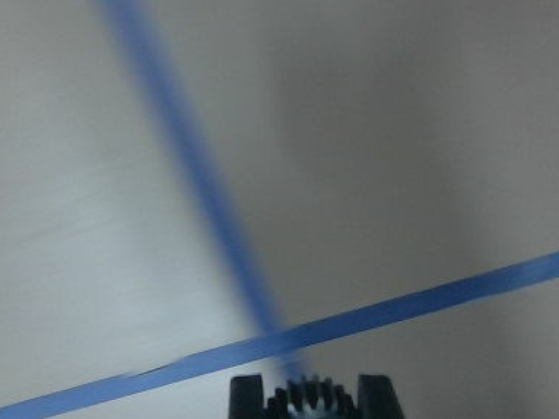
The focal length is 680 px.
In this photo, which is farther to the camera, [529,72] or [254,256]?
[254,256]

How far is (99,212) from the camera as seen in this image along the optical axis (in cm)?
27.3

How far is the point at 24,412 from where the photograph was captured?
30.3 centimetres

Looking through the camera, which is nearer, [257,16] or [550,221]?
[257,16]

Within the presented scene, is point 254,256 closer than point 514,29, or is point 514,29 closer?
point 514,29

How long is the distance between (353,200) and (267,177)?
0.035 m

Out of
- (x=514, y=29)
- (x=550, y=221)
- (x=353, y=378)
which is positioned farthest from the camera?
(x=353, y=378)

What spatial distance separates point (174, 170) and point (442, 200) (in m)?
0.106

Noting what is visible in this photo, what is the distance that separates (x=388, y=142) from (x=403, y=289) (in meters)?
0.062

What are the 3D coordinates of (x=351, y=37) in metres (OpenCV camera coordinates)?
(0.026, -0.064, 0.249)

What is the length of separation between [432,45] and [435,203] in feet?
0.200

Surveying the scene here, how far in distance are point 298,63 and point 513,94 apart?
0.081 meters

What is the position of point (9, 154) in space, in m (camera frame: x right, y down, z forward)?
(-0.108, -0.022, 0.267)

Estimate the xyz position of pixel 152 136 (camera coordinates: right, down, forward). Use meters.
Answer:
(-0.050, -0.029, 0.263)

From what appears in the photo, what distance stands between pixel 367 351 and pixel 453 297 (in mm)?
42

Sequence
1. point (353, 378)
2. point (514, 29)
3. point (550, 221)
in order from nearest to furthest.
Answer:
point (514, 29) < point (550, 221) < point (353, 378)

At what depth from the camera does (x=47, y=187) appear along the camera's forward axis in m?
0.271

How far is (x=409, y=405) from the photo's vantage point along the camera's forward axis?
0.969 ft

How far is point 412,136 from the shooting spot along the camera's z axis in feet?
0.852

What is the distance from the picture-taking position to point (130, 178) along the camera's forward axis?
26.8cm

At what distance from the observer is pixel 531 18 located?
0.803 ft

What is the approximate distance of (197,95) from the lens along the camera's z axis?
0.844 ft

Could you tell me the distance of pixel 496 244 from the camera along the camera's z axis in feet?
0.891
